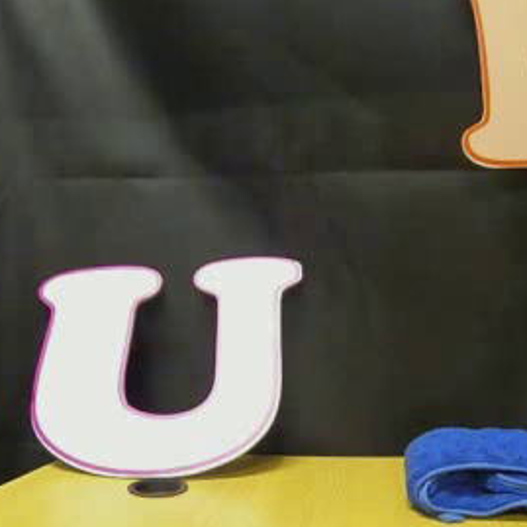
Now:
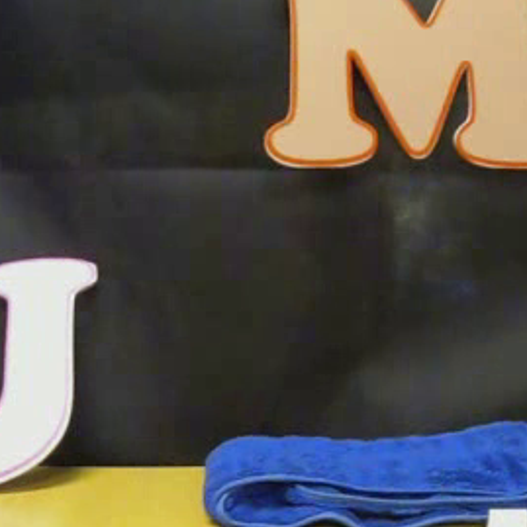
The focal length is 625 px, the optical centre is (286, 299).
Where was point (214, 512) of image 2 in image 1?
[417, 498]
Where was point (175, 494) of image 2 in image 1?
[377, 482]
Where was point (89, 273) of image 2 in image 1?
[294, 271]
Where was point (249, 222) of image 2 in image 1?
[449, 221]
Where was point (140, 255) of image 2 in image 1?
[344, 254]
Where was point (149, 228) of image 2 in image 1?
[352, 228]
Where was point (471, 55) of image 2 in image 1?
out of view
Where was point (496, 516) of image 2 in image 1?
out of view
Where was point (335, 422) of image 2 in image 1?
out of view
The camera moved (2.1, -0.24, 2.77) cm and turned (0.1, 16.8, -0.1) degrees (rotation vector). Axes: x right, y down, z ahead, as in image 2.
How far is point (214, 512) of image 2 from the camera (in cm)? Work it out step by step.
Match in image 1: (417, 498)
Lens distortion: too large to triangulate
Estimated depth ≈ 45.9 cm
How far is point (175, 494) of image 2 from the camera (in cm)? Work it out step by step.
Match in image 1: (377, 482)
Lens distortion: too large to triangulate
Estimated depth ≈ 54.0 cm
